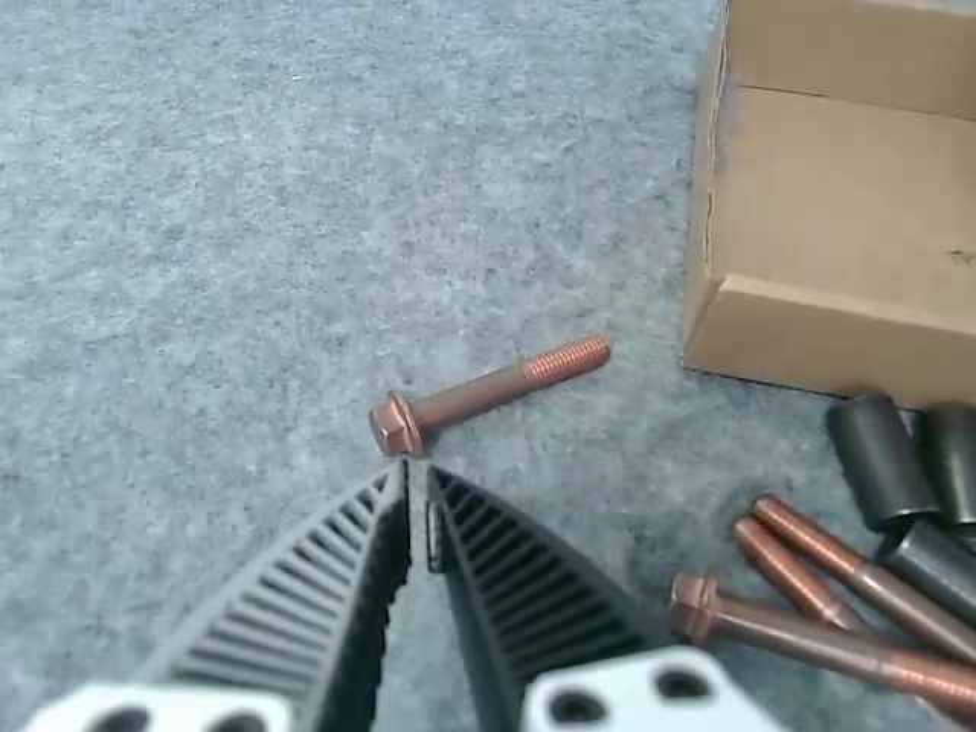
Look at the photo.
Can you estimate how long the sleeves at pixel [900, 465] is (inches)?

~1.3in

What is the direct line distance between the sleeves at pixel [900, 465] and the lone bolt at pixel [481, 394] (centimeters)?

~10.9cm

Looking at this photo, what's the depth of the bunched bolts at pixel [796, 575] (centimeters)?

~16.7cm

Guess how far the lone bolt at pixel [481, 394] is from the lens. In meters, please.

~0.192m

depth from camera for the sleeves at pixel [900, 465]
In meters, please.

~0.176m

